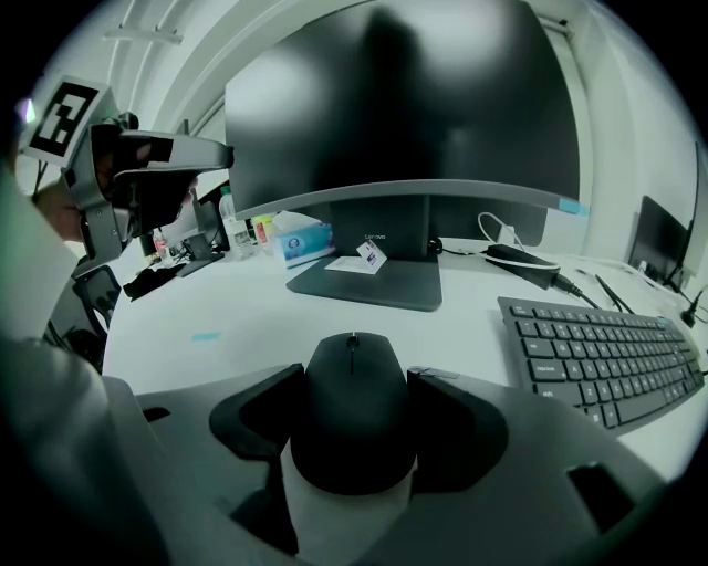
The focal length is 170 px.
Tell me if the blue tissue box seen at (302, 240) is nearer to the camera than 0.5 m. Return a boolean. true
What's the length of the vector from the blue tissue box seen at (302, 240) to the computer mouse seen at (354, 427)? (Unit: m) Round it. 0.30
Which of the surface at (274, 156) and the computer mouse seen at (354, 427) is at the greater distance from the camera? surface at (274, 156)
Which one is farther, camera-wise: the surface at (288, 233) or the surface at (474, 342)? surface at (288, 233)
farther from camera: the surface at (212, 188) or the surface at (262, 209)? surface at (212, 188)
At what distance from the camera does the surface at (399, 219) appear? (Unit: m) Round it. 0.24
